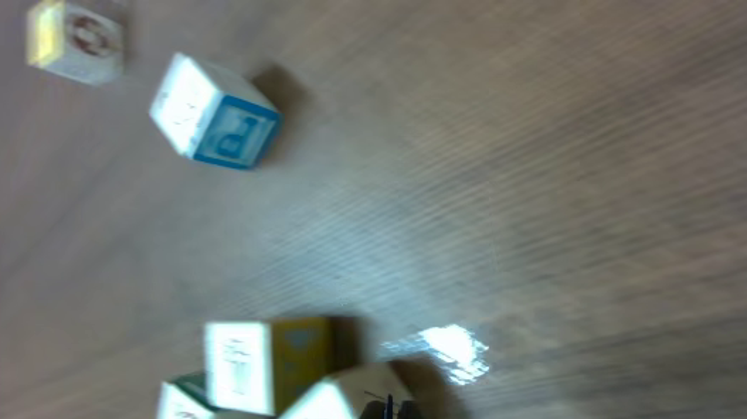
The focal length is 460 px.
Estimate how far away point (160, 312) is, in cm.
22.9
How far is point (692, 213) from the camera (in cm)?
11.0
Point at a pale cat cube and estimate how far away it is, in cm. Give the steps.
Position in the image: (214, 115)
Opposite edges: (158, 91), (270, 142)
Span in pixels = sqrt((270 - 158)**2 + (142 - 91)**2) = 123 px
Real span ~ 4.7 cm
Distance from the camera = focal length * real span / span in pixels = 460 * 4.7 / 123 = 17.6 cm
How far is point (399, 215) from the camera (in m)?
0.154
